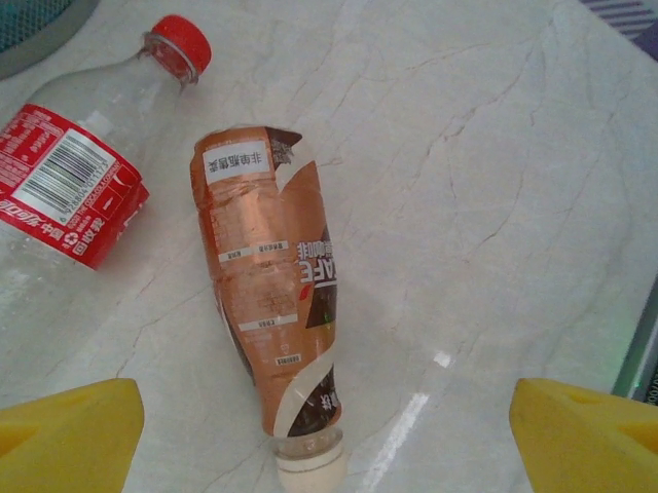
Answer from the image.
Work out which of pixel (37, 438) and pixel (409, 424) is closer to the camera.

Pixel (37, 438).

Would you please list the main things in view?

Clear bottle with red cap and label, brown-wrapped bottle, yellow gripper fingers, partial objects at the edges

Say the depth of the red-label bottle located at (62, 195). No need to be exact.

15 centimeters.

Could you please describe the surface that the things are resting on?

They are resting on a pale, marble-patterned surface with thin veins.

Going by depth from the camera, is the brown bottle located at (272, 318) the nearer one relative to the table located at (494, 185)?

Yes.

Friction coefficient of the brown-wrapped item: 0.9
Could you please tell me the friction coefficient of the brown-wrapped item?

The friction coefficient of the brown-wrapped item is 0.9.

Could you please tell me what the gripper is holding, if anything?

The gripper isn't holding anything; its yellow fingers are open and apart.

